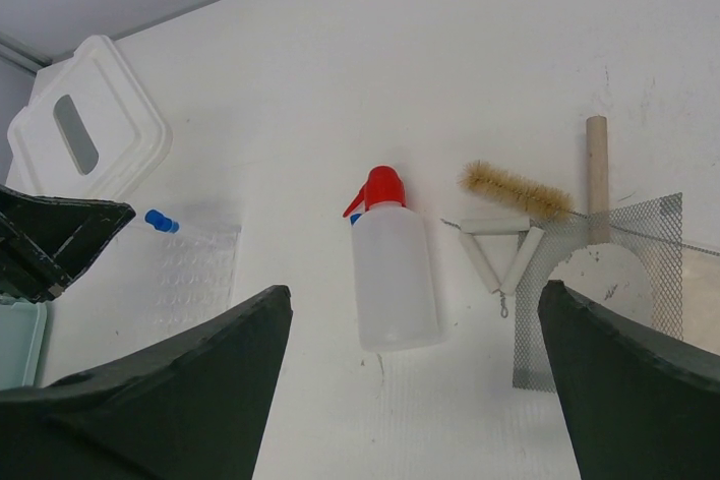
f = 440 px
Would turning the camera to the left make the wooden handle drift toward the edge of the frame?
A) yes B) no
A
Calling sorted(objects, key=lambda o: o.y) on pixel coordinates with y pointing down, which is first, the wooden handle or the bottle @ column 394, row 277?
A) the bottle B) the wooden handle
B
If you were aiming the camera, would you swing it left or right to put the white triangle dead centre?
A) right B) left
A
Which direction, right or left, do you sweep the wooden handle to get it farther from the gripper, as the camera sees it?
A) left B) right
B
